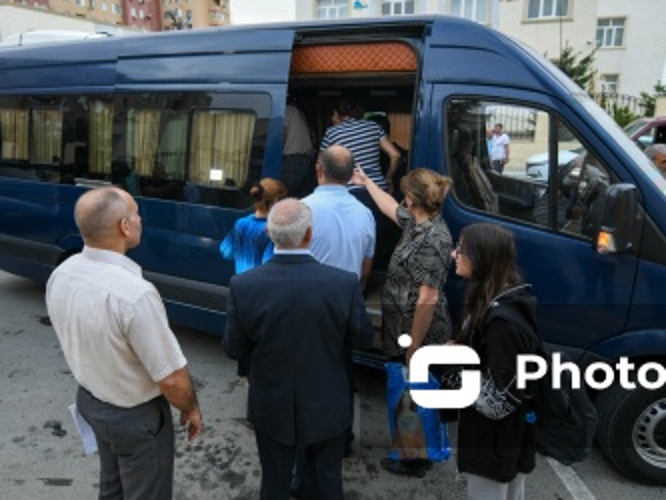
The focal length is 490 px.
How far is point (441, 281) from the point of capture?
273 centimetres

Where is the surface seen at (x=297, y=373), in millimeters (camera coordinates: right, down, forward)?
(-160, 516, 2107)

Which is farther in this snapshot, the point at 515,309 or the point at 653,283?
the point at 653,283

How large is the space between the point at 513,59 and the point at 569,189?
877 millimetres

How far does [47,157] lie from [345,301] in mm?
4149

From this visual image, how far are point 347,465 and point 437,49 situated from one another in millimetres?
2779

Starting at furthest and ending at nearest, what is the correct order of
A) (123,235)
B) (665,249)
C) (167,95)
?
(167,95), (665,249), (123,235)

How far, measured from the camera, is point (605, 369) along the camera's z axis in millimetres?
3019

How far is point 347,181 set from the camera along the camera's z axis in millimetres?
3018

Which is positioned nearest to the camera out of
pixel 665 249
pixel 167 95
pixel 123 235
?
pixel 123 235

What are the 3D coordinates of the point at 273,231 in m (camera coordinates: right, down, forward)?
(-0.26, -0.08, 2.04)

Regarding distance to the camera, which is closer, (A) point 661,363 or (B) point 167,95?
(A) point 661,363

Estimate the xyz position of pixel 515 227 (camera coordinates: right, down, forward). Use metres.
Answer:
(1.12, -0.15, 3.10)

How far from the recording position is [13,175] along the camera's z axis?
5042mm

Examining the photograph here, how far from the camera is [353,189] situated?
12.4 feet

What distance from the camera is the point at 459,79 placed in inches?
126

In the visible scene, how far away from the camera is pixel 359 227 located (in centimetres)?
298

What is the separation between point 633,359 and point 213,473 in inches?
103

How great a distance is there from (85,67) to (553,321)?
14.7 ft

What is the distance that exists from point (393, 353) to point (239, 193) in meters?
1.80

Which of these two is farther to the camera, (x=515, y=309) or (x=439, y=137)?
(x=439, y=137)

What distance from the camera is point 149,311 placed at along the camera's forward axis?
5.77 ft

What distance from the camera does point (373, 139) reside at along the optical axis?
3973 millimetres
